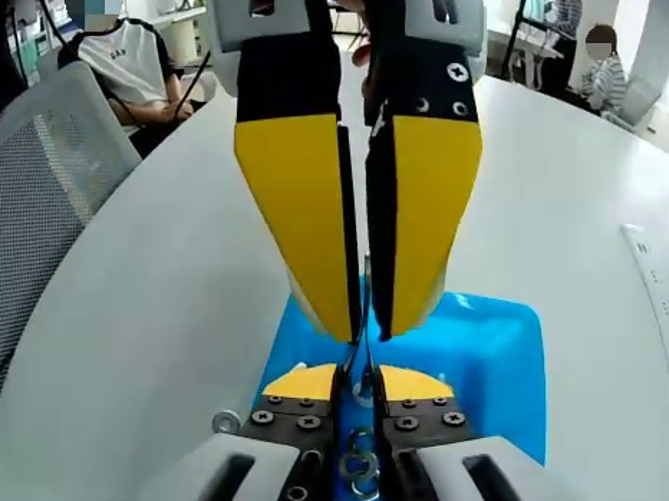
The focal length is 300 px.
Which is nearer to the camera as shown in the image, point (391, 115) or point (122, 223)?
point (391, 115)

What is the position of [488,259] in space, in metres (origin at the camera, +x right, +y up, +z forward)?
(0.119, -0.008, 0.214)

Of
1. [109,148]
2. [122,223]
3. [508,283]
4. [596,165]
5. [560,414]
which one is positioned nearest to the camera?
[560,414]

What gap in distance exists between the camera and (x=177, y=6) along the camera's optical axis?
2358mm

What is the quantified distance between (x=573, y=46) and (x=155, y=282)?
2.423 meters

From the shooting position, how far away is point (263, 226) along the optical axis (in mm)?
232

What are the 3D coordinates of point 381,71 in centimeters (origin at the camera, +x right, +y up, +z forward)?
(1.0, 4.0, 5.9)

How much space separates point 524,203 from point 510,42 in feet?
5.531

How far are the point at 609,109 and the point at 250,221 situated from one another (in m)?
2.096

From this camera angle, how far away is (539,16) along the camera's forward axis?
97.0cm

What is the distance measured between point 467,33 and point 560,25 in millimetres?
2033

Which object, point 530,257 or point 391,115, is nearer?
point 391,115

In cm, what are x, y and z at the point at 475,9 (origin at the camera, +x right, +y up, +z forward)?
(3.7, 6.5, 5.6)

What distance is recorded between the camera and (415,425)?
0.224ft

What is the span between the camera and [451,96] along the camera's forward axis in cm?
5.6

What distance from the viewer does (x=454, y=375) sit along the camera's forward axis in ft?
0.512

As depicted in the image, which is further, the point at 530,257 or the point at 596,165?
the point at 596,165

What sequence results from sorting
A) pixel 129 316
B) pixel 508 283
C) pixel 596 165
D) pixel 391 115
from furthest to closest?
1. pixel 596 165
2. pixel 508 283
3. pixel 129 316
4. pixel 391 115

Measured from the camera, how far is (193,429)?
13.5 cm

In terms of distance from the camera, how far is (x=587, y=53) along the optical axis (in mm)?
1105

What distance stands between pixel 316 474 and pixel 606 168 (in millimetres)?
536

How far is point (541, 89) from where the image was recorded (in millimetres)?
1558

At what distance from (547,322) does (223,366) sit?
21.9 cm
